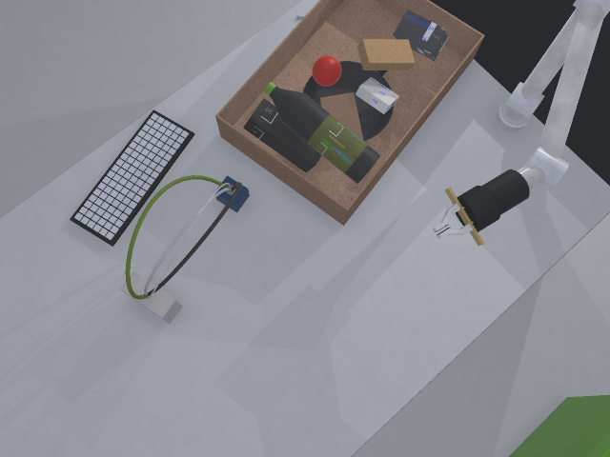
estimated depth of the box @ column 385, row 54: 1.51 meters
the bottle @ column 323, row 132 z-depth: 1.40 meters
estimated depth of the keyboard @ column 132, row 177: 1.53 meters
measured depth of the surface at column 498, row 119: 1.60 meters
the surface at column 378, row 93 camera distance: 1.52 meters
the surface at column 372, row 183 distance from lens: 1.48 meters
camera depth of the surface at column 138, row 33: 2.53 meters
